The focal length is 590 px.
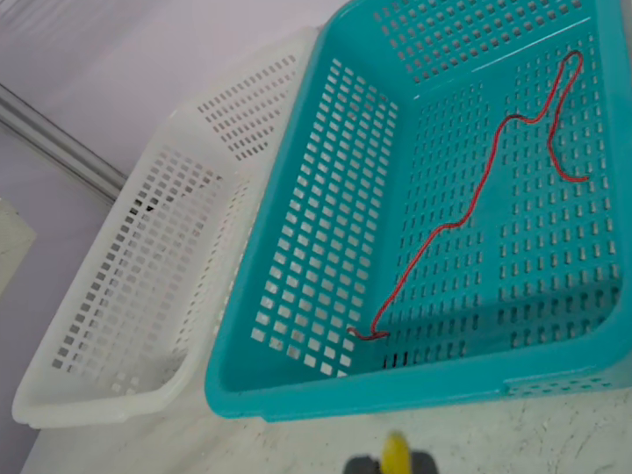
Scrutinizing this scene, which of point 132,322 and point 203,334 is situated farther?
point 132,322

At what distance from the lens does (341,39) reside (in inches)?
20.64

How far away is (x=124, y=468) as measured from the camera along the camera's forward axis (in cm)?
59.4

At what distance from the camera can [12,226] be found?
2.185ft

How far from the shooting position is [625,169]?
0.768 ft

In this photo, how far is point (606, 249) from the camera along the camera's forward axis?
0.337m

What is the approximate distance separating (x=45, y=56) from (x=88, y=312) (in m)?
0.321

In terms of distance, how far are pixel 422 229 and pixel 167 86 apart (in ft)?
1.336

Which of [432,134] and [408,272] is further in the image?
[432,134]

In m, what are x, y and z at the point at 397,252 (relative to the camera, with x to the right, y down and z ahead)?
(0.066, 0.009, 0.465)

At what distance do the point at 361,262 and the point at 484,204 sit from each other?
0.102 m

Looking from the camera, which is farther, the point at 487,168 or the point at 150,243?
the point at 150,243

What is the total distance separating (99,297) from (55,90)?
314mm

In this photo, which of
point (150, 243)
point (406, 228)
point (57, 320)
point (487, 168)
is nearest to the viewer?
point (487, 168)

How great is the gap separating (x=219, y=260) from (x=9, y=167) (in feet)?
1.160

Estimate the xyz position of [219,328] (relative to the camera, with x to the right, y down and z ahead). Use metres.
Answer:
(-0.059, 0.052, 0.401)

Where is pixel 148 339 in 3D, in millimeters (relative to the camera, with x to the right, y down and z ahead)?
(-162, 90, 634)

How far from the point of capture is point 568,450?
0.307 meters

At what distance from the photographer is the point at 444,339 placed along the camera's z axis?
39.3cm

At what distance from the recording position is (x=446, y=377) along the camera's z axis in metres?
0.251

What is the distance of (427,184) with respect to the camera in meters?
0.481

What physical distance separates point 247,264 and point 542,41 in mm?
294

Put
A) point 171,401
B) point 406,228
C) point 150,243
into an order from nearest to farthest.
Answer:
point 171,401, point 406,228, point 150,243
